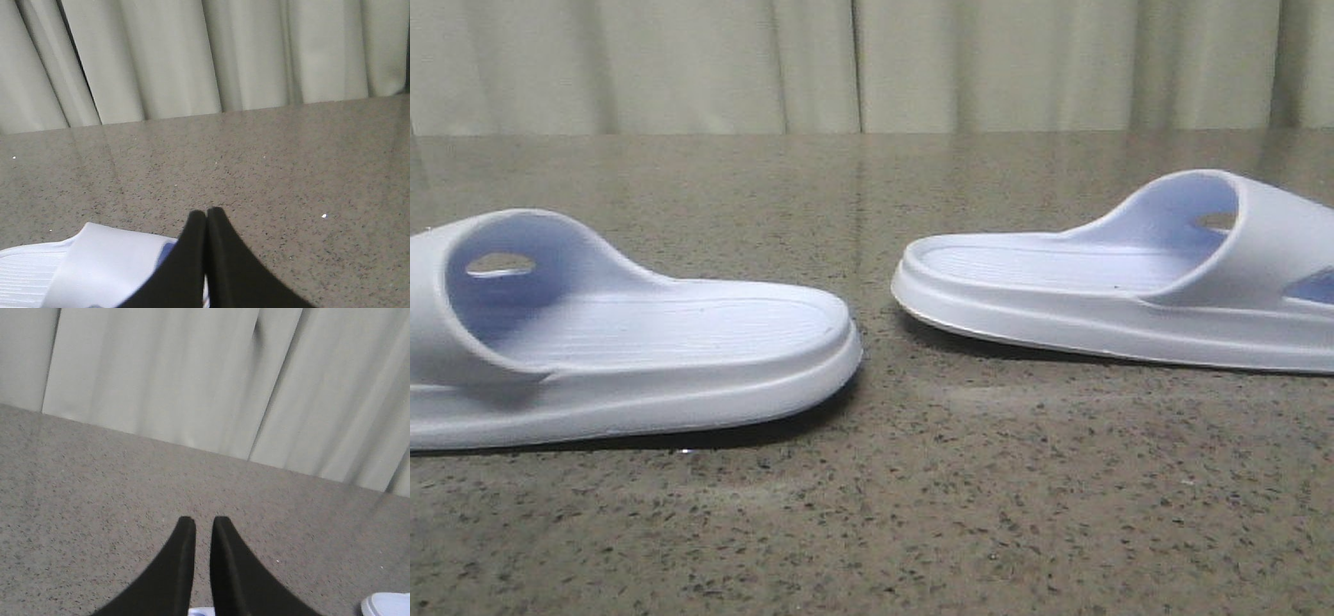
Where is the slipper seen at (97, 270) left-right relative to the gripper fingers, and how far in centimeters? Leave out the unit. Count right as positive. -8.8
How much should the hand move up or down, in its own frame, to line up with the slipper seen at (97, 270) in centimeters? Leave out the unit. Positive means up. -11.1
How far ahead of the fingertips, in the direction they point, is the slipper seen at (97, 270) in centimeters? Leave out the unit. 10.6
